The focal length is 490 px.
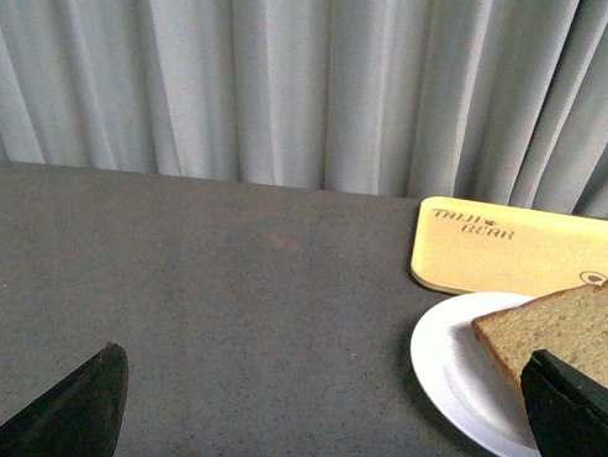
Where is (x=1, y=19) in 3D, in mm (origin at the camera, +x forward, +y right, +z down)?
(687, -428, -296)

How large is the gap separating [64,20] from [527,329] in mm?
681

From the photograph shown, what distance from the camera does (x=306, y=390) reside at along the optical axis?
0.40 m

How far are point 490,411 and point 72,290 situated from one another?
426 mm

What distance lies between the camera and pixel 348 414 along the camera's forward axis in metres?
0.38

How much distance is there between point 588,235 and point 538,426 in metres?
0.66

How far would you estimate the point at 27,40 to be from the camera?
0.71 m

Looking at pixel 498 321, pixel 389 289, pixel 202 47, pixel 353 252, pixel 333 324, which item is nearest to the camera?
pixel 498 321

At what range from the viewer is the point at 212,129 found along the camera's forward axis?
760 millimetres

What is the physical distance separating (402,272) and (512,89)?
0.973 ft

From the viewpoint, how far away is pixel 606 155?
697 mm

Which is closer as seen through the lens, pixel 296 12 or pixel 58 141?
pixel 296 12

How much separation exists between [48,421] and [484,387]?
1.338ft

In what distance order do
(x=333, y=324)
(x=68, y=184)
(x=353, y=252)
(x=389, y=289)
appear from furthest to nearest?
(x=68, y=184)
(x=353, y=252)
(x=389, y=289)
(x=333, y=324)

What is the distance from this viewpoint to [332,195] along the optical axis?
771 millimetres

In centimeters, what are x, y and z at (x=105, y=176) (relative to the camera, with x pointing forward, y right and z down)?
(80.4, -33.0, -8.7)

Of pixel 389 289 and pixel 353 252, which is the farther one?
pixel 353 252

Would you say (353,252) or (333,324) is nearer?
(333,324)

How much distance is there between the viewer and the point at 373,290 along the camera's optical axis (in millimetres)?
538

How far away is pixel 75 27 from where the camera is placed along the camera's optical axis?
26.27 inches

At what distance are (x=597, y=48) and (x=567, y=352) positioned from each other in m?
0.41

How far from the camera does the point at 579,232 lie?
0.67 metres

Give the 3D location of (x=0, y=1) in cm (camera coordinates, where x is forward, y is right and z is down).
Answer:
(67.6, -42.2, -31.5)
